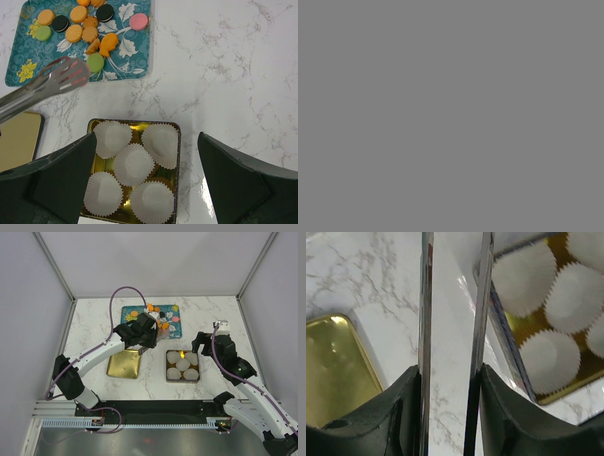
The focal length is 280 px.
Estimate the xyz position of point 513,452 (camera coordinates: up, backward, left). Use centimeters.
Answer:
(-2.6, -6.7, -1.4)

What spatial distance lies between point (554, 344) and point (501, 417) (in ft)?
0.814

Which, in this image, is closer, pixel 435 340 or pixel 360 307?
pixel 360 307

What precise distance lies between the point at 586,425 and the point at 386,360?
0.934 ft

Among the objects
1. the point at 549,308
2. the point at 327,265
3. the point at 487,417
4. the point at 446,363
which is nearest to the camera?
the point at 487,417

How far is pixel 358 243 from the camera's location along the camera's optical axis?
27.7cm

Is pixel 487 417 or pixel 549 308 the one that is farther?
pixel 549 308

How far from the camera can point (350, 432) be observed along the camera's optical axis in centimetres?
6.2

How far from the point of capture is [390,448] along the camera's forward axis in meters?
0.074

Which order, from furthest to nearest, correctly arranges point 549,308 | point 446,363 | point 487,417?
1. point 446,363
2. point 549,308
3. point 487,417

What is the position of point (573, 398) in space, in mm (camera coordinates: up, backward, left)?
(-73, -371, -159)

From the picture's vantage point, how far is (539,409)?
88mm

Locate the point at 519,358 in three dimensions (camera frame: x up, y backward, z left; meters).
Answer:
(-0.015, -0.285, -0.066)

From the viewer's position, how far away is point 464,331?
32.0 cm

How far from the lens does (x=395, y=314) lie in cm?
30.1

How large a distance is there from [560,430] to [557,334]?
0.259 m

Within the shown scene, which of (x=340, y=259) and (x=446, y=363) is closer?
(x=340, y=259)

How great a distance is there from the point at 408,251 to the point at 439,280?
0.149ft

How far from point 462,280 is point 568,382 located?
6.58 inches

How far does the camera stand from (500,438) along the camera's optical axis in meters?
0.084

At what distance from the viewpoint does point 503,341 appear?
0.316m

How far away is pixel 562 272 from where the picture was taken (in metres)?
0.288

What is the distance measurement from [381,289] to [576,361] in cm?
23.4
